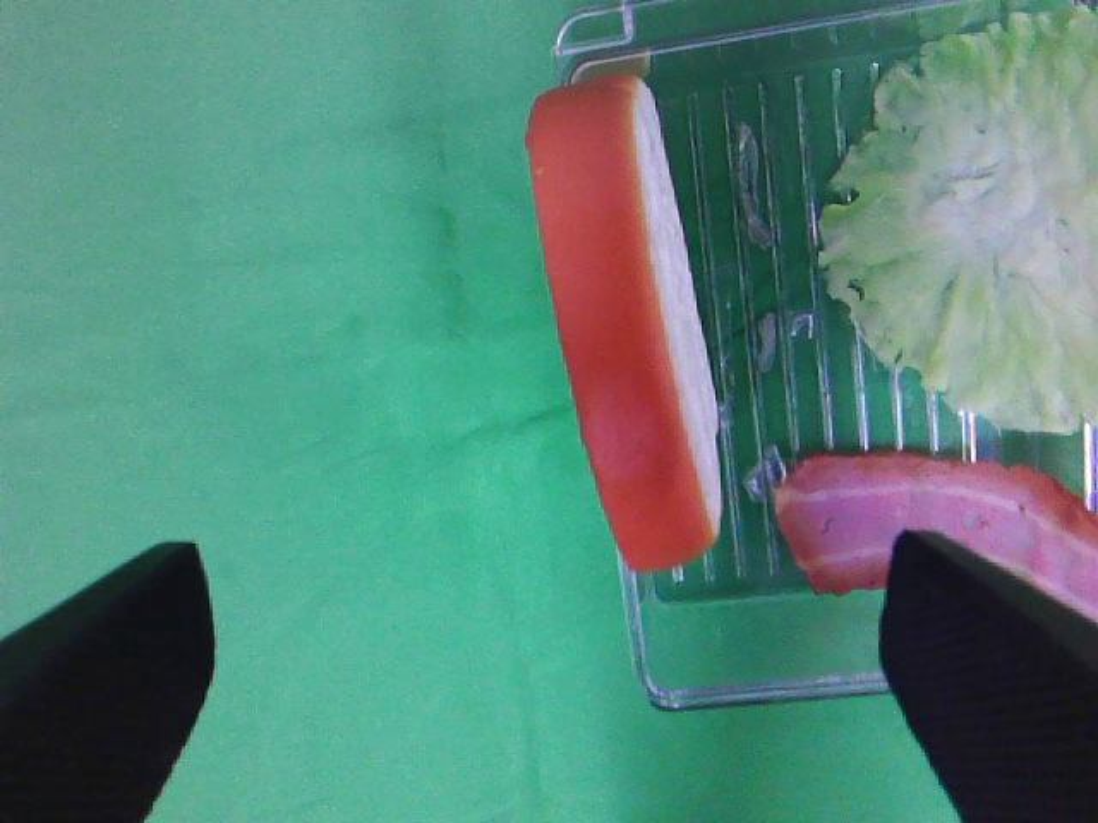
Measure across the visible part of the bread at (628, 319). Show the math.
Physical size: about 9.2 cm
Endpoints: (580, 83), (678, 562)
Apparent size = sqrt((678 - 580)^2 + (562 - 83)^2) = 489 px
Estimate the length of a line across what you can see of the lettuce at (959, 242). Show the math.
Physical size: about 11.3 cm
Endpoints: (959, 35), (959, 407)
Apparent size = 407 - 35 = 372 px
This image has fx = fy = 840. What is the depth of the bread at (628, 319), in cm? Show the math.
Depth = focal length * physical size / apparent size = 840 * 9.2 / 489 = 15.8 cm
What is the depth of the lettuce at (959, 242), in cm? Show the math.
Depth = focal length * physical size / apparent size = 840 * 11.3 / 372 = 25.5 cm
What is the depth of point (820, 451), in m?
0.288
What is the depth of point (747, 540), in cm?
29.6
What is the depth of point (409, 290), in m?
0.288
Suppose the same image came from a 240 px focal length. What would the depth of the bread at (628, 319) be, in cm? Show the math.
Depth = focal length * physical size / apparent size = 240 * 9.2 / 489 = 4.5 cm
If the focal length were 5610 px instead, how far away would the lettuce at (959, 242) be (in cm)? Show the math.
Depth = focal length * physical size / apparent size = 5610 * 11.3 / 372 = 170.4 cm
